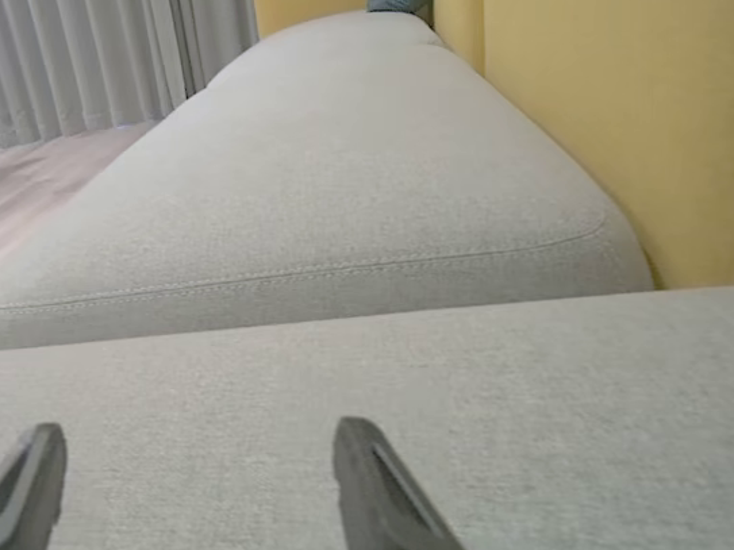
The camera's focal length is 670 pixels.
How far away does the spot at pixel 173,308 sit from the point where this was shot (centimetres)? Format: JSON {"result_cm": 50.2}
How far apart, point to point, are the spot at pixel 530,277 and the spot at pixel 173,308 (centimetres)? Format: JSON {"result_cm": 25.6}
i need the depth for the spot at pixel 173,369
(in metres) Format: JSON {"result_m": 0.295}
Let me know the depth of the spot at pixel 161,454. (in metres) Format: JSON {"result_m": 0.222}
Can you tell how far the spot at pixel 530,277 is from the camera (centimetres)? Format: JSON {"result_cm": 50.7}
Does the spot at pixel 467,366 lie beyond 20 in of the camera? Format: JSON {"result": false}
